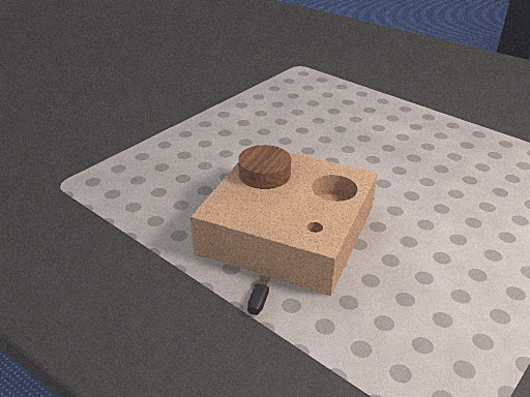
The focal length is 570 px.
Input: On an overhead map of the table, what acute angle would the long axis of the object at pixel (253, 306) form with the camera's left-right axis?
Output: 74°.
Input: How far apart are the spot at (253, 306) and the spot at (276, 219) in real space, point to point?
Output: 3.3 inches.
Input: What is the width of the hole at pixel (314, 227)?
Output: 0.6 inches.
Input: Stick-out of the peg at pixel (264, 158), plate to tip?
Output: 0.7 inches.
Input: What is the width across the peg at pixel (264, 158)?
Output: 2.1 inches.
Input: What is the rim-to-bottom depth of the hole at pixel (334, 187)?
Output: 1.0 inches.
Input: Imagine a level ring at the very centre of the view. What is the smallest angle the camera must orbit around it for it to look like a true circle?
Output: 53°.
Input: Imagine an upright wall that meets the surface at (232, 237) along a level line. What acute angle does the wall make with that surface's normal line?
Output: 90°.
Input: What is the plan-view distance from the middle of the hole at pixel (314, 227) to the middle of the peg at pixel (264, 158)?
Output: 3.7 inches.
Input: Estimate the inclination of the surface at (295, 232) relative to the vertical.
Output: 90°.
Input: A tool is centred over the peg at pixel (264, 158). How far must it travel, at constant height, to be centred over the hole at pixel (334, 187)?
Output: 2.8 inches.
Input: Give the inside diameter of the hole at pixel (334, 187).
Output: 1.8 inches.
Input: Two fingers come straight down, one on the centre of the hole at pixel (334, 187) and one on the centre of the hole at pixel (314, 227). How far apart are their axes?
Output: 2.6 inches.
